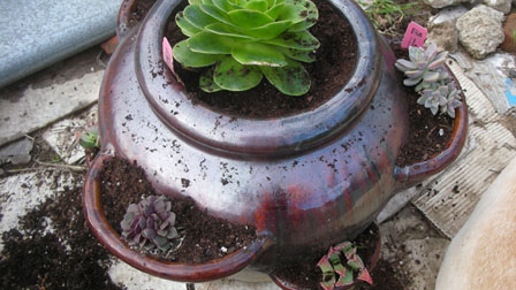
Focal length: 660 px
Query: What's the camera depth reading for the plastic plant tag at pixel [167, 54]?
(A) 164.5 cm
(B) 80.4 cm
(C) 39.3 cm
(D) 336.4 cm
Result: (B) 80.4 cm
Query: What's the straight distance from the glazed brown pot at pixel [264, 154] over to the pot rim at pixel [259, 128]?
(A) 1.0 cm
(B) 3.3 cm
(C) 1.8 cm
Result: (B) 3.3 cm
